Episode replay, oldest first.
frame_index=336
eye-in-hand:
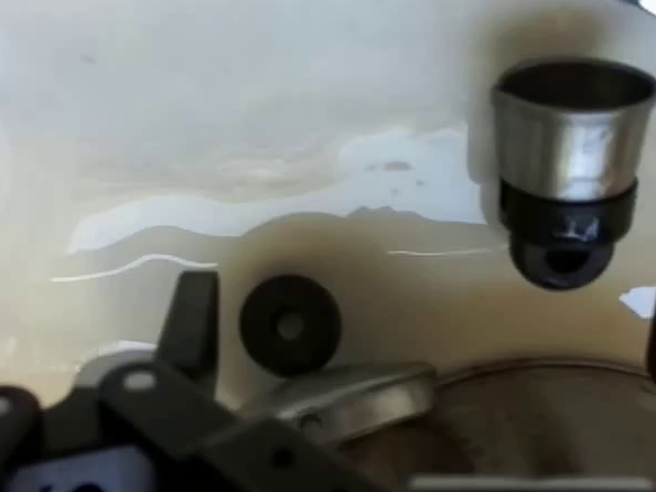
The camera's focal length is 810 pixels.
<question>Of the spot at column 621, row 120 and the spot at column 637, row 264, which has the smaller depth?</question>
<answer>That would be the spot at column 621, row 120.</answer>
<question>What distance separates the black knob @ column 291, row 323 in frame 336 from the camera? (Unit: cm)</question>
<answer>Maybe 25.1cm.</answer>
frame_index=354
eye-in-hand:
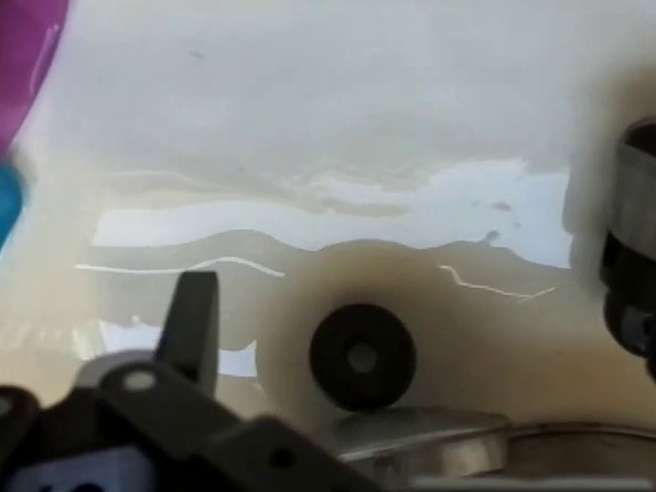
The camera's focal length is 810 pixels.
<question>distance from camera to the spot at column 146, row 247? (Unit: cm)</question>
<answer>Maybe 23.2cm.</answer>
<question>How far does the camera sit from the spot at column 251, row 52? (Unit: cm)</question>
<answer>Its depth is about 20.8cm.</answer>
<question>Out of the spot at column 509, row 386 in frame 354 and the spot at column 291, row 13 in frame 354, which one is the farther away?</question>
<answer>Probably the spot at column 509, row 386 in frame 354.</answer>
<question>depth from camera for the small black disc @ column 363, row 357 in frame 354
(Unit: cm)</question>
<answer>The depth is 24.1cm.</answer>
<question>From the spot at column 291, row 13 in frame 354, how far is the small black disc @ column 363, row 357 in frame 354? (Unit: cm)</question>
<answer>The distance is about 10.1cm.</answer>
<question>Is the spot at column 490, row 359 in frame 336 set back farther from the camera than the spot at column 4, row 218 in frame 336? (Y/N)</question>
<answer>Y</answer>
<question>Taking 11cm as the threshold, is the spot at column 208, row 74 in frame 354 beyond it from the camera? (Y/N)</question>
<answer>Y</answer>
